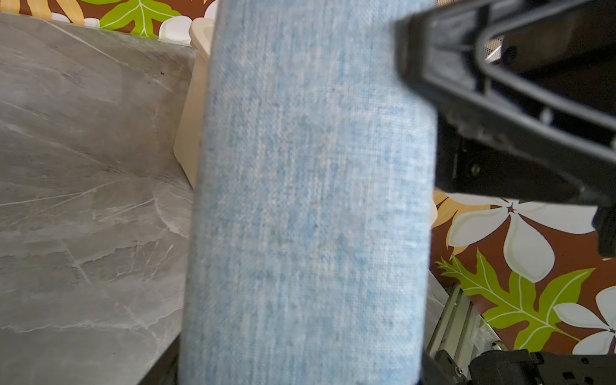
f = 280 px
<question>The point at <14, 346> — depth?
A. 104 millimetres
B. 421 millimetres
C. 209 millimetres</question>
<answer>C. 209 millimetres</answer>
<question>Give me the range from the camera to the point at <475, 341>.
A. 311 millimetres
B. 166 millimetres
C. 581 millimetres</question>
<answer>C. 581 millimetres</answer>
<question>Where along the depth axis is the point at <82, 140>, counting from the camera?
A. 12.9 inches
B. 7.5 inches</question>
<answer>A. 12.9 inches</answer>
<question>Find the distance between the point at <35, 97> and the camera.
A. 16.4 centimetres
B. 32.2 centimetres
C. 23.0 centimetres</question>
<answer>B. 32.2 centimetres</answer>
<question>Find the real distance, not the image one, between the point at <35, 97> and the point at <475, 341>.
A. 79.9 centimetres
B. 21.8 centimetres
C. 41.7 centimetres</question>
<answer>A. 79.9 centimetres</answer>
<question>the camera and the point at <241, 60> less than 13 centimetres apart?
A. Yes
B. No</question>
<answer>A. Yes</answer>
